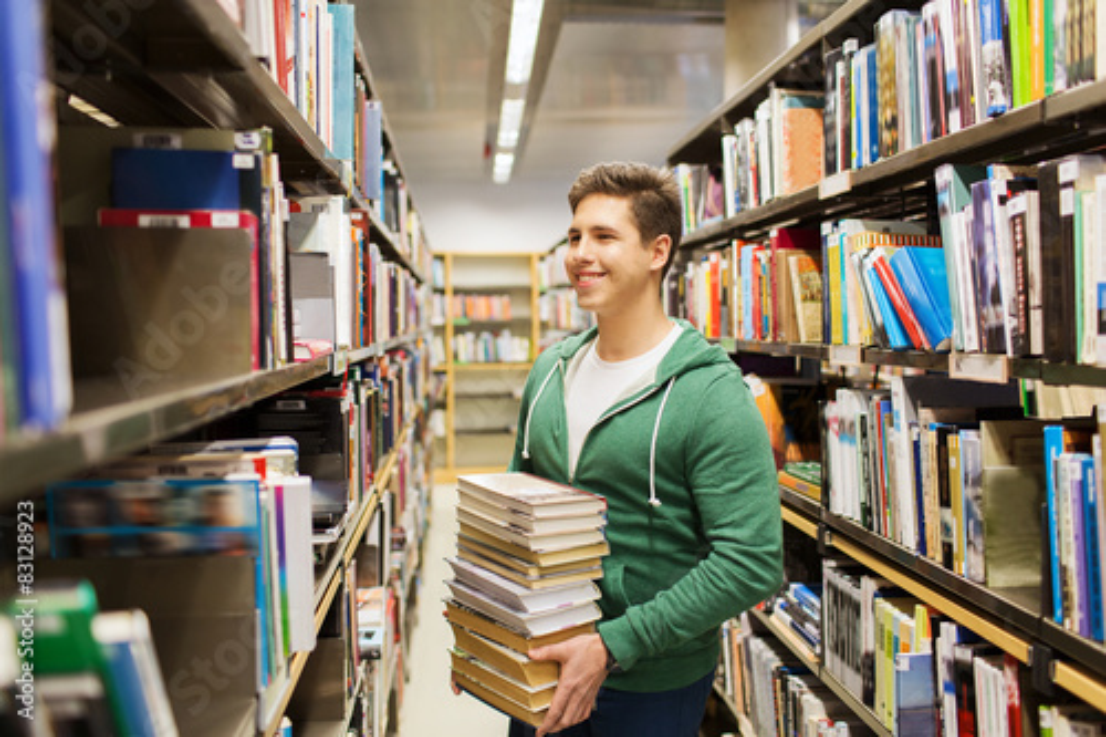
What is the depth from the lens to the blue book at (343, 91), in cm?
179.6
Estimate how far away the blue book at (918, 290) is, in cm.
158.2
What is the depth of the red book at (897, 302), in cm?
167.1
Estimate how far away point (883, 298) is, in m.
1.72
